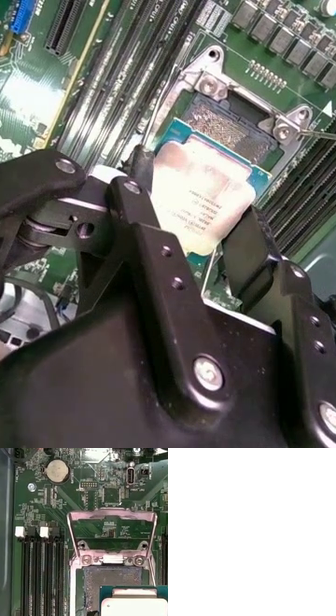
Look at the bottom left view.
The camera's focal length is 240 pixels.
The point at (159, 584) appears at a camera distance of 20.8 cm.
The point at (125, 471) lies at roughly 21.3 cm from the camera.
The distance between the lens and the point at (70, 506) is 22.0 cm.
The point at (20, 571) sits 22.4 cm from the camera.
The point at (11, 501) is at a depth of 22.4 cm.
